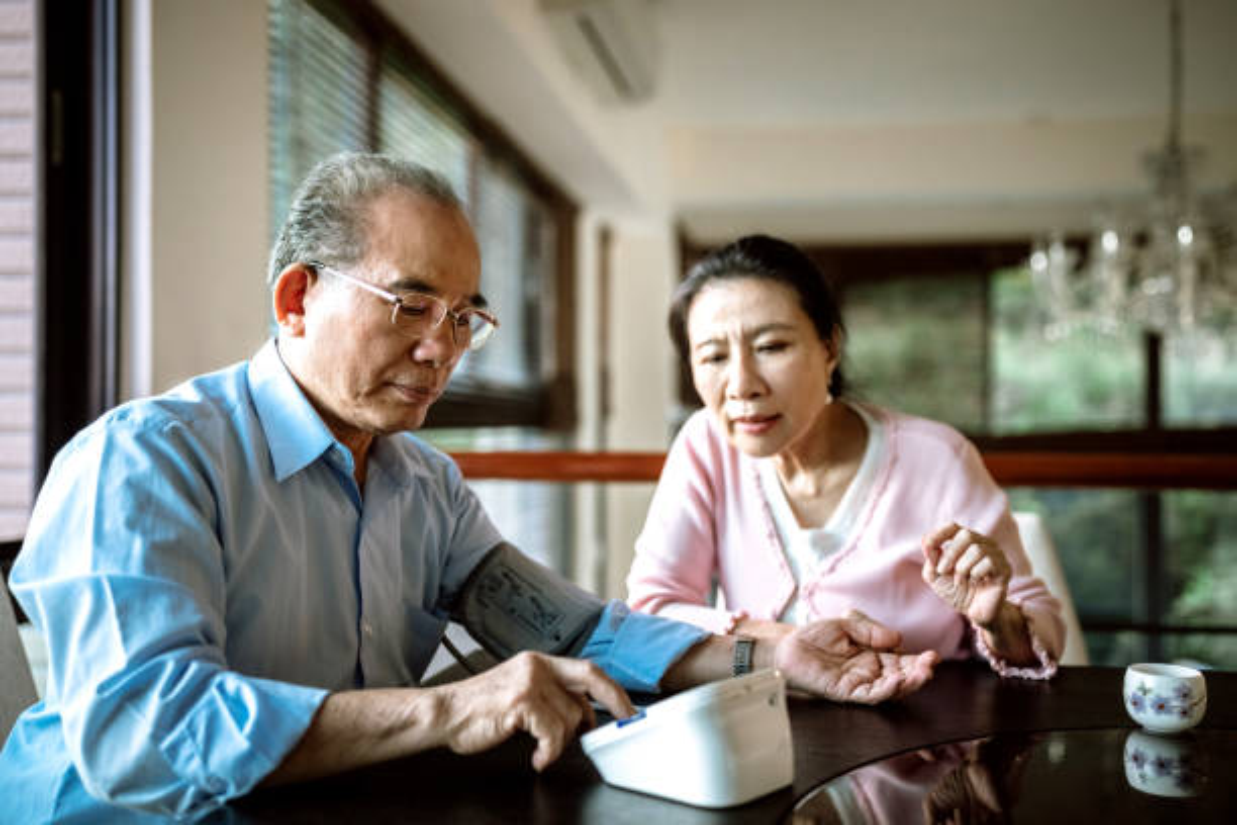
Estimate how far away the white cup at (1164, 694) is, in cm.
101.9
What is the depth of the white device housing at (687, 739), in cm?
81.3
